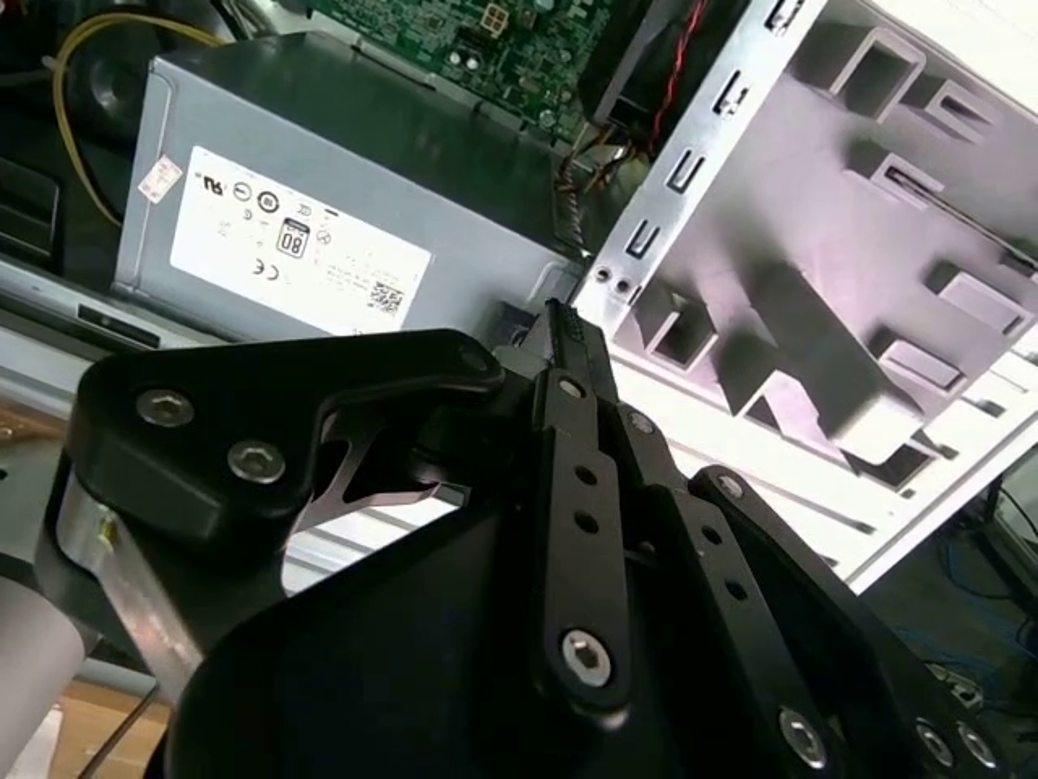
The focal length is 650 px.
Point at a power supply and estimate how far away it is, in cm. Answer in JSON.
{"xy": [323, 228], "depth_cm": 20.3}
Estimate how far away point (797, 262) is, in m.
0.359
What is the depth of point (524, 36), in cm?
29.7
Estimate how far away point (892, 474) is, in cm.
40.1
